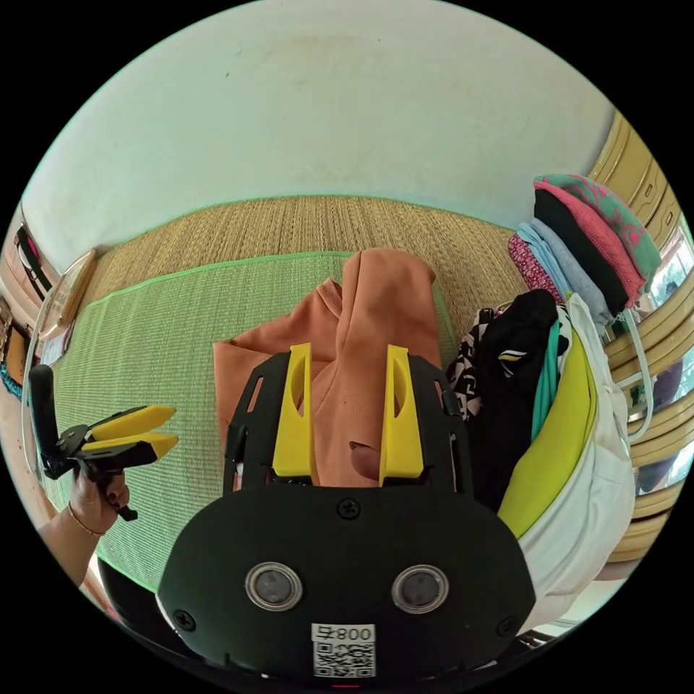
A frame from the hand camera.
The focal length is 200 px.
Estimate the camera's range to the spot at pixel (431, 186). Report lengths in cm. about 49.5 centimeters
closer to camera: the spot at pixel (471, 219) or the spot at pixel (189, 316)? the spot at pixel (189, 316)
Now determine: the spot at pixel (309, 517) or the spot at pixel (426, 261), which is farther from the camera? the spot at pixel (426, 261)
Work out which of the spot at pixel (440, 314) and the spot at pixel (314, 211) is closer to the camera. the spot at pixel (440, 314)
